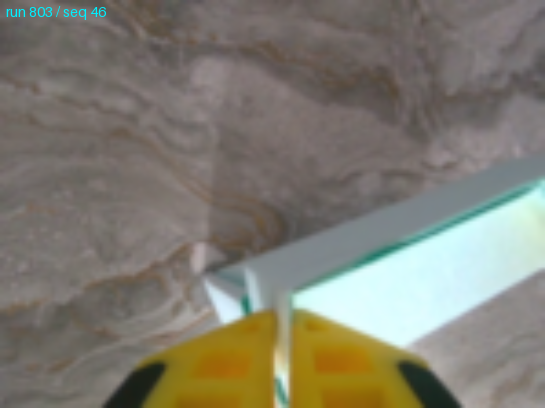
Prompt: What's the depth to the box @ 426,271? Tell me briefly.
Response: I'd say 12.7 centimetres.

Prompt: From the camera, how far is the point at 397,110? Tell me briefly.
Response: Close to 27.2 centimetres.

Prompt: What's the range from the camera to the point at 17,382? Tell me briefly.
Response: 17.0 centimetres from the camera.

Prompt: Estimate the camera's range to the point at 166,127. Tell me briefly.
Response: Its depth is about 21.0 centimetres.

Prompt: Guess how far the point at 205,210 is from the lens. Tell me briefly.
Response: The camera is 21.2 centimetres from the point at 205,210.

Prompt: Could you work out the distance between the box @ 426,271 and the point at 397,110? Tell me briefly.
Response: Estimated: 18.3 centimetres.

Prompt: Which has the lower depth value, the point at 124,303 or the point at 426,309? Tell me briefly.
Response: The closer one is the point at 426,309.

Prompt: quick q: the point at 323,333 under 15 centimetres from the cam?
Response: yep

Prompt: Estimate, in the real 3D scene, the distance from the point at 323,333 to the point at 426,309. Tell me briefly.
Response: Around 7.4 centimetres, point to point.

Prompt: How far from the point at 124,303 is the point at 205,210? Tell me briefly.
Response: Close to 7.1 centimetres.

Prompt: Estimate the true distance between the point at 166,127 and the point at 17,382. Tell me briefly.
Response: The distance is about 15.9 centimetres.

